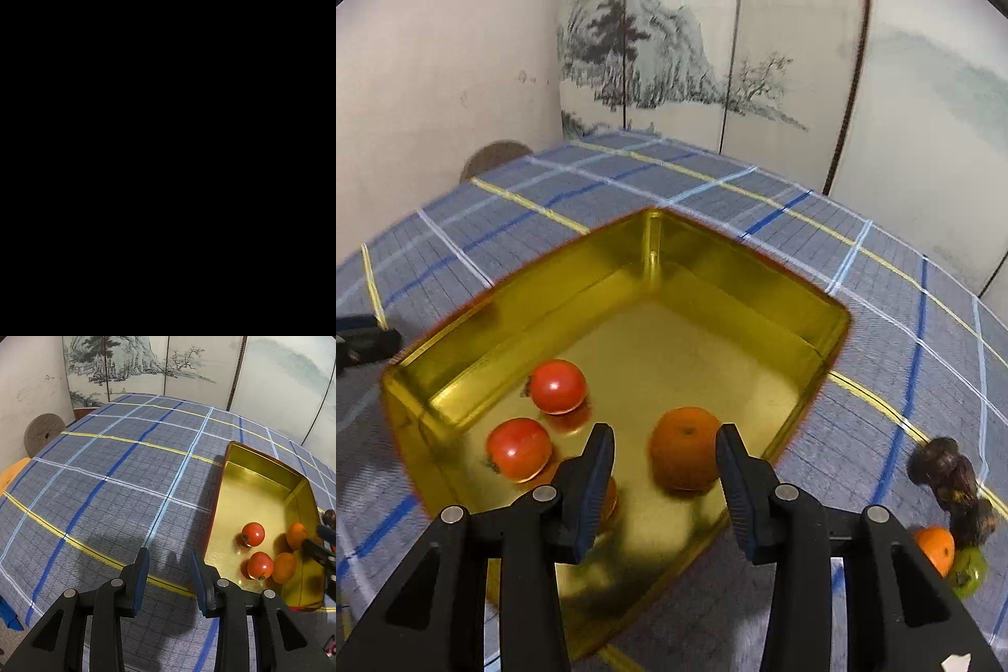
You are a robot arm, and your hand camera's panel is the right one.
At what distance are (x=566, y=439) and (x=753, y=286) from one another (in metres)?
0.163

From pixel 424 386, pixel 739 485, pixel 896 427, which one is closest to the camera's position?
pixel 739 485

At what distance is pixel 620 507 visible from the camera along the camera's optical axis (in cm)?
14.2

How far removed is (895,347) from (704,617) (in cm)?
24.9

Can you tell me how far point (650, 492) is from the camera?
0.148 m

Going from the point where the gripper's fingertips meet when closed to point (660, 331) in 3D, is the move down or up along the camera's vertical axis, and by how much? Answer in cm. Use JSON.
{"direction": "up", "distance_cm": 4.6}

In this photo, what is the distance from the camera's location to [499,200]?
0.356 meters

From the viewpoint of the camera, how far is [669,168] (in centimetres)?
43.3

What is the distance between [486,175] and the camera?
42.8cm

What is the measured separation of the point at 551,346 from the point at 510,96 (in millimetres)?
1703

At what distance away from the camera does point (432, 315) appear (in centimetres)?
21.7

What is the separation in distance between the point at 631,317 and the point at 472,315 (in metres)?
0.110

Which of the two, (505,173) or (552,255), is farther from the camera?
(505,173)

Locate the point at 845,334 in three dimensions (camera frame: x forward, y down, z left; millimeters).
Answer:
(170, -2, -104)

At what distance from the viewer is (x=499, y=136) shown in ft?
3.996

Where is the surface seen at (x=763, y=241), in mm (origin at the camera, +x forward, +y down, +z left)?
(310, -98, -95)

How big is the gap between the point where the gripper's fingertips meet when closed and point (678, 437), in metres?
0.012

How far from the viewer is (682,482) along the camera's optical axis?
0.137 m

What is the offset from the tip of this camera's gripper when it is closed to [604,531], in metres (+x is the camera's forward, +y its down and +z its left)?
(0.005, 0.053, 0.030)

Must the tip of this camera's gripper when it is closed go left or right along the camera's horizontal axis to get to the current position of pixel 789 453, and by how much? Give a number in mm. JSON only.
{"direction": "right", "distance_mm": 71}

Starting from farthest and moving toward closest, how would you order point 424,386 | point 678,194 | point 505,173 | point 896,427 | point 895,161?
point 895,161, point 505,173, point 678,194, point 896,427, point 424,386

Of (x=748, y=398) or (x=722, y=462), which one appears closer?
(x=722, y=462)

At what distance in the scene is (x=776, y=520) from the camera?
0.219 ft

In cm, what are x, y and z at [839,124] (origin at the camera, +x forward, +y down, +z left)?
(56.3, -51.6, -40.7)

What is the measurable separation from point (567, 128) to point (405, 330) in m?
1.683

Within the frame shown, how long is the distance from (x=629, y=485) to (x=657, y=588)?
56 millimetres

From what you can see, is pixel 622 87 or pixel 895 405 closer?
pixel 895 405
